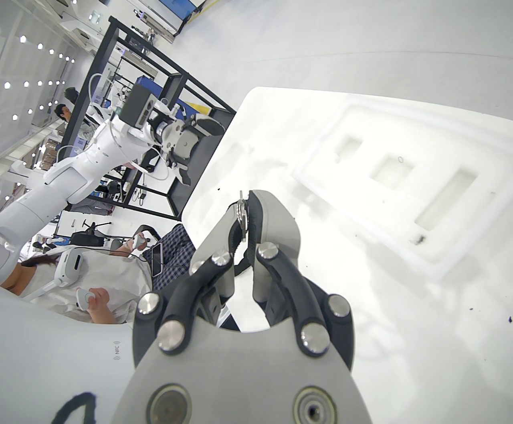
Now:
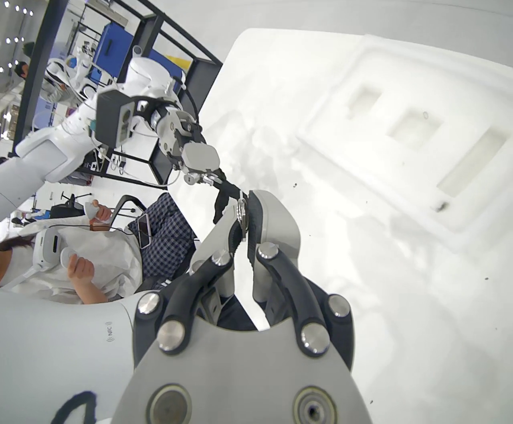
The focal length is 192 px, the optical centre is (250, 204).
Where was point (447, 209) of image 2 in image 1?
[424, 242]
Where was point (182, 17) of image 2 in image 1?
[204, 70]
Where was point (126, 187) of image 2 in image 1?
[144, 217]
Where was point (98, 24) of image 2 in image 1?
[132, 75]
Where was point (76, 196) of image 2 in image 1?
[96, 225]
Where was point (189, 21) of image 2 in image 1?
[210, 73]
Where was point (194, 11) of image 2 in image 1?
[215, 66]
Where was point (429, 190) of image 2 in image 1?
[407, 225]
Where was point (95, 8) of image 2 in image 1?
[130, 60]
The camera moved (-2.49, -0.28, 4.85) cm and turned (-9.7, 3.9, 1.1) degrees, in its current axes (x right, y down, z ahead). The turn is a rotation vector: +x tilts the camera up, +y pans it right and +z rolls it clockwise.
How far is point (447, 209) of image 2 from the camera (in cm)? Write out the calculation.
Match in image 1: (424, 242)
Lens distortion: too large to triangulate
Depth ≈ 22.3 cm
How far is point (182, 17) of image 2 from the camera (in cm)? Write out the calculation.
Match in image 1: (204, 70)
Lens distortion: too large to triangulate
Depth ≈ 231.4 cm
